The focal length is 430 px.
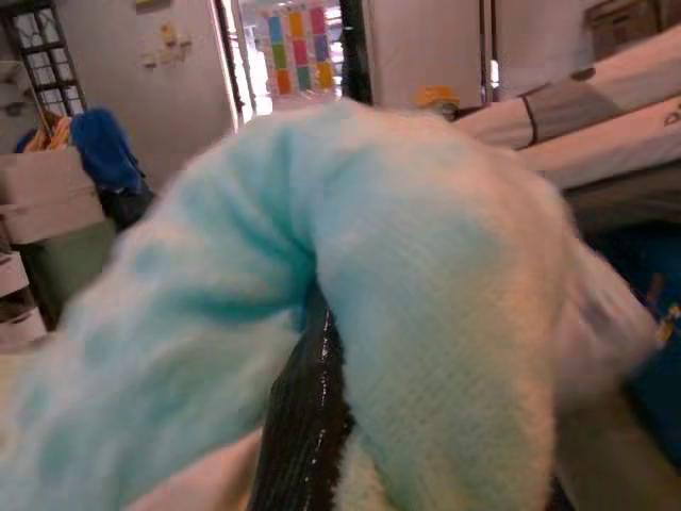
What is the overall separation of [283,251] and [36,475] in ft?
0.222

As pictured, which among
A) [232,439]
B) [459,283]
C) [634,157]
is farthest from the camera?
[634,157]

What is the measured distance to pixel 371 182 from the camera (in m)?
0.067

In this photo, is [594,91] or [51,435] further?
[594,91]

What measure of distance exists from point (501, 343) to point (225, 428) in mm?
54

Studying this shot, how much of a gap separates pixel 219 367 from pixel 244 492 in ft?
0.079

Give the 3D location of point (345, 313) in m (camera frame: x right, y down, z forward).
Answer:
(0.001, 0.009, 0.063)

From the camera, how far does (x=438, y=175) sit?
62mm

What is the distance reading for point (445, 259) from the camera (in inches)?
2.23

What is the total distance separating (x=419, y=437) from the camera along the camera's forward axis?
54mm

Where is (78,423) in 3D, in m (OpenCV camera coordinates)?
(-0.052, 0.034, 0.087)

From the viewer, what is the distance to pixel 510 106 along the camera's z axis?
734 mm

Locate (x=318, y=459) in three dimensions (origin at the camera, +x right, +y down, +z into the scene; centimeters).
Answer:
(-0.3, 2.8, 5.8)

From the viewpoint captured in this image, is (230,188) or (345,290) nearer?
(345,290)

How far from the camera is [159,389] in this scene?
0.276ft

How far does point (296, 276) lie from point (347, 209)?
3.2cm

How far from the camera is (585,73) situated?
0.666m

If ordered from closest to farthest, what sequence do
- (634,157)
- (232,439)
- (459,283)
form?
(459,283) → (232,439) → (634,157)

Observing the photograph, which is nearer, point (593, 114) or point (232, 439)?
point (232, 439)

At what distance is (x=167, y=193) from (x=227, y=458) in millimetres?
66

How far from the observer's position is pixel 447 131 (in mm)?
70

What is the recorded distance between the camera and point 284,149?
0.094m
